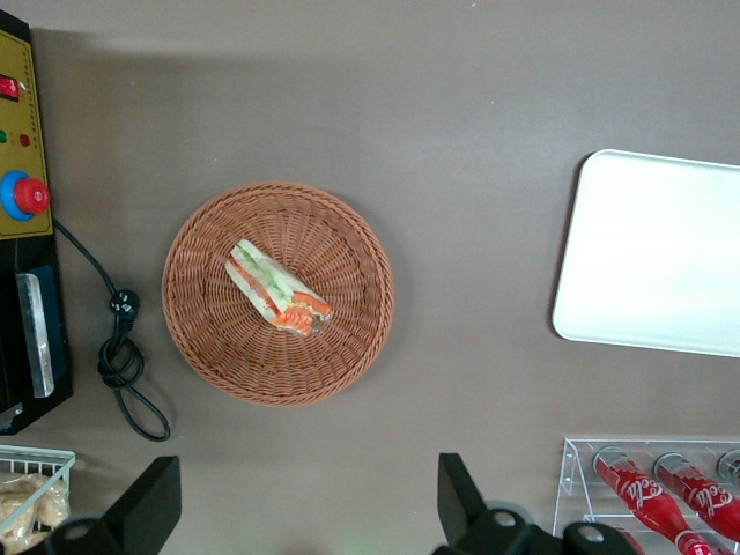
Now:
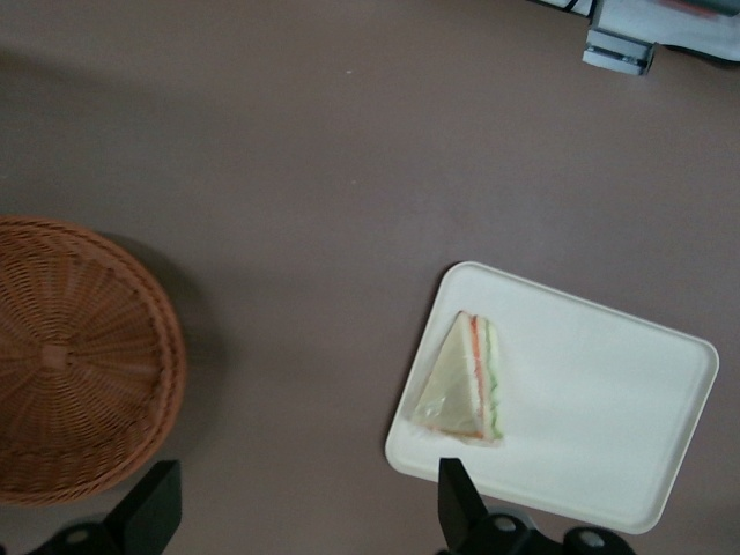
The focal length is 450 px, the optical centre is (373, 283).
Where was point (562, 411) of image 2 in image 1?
[701, 265]
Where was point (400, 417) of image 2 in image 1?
[561, 295]
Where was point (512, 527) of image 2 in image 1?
on the gripper
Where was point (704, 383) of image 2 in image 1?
out of view
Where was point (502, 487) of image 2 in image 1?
[656, 340]
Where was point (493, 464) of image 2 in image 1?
[645, 321]
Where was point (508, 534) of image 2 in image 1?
on the gripper
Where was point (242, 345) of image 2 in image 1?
[422, 258]
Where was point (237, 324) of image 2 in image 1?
[416, 242]
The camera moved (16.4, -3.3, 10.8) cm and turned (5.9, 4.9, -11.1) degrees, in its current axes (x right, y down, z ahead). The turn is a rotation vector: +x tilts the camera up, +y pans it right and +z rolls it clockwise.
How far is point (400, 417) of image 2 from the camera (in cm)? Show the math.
In image 1: (561, 295)
Lens distortion: small
Corrected for the turn = (561, 295) rotated by (-5.9, -4.9, 11.1) degrees = (509, 372)
Disparity in x = 509 - 400 = 109 px
Pixels from centre = 509 - 373 = 136 px
Depth = (focal length * move right - pixels from centre * move ahead) / disparity = (450 * 16.4 - 136 * 10.8) / 109 = (7380 - 1468.8) / 109 = 5911.2 / 109 = 54.2 cm
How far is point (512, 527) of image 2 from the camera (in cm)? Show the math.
In image 1: it moves with the camera, so can't triangulate
Depth by eye ~ 10.1 cm
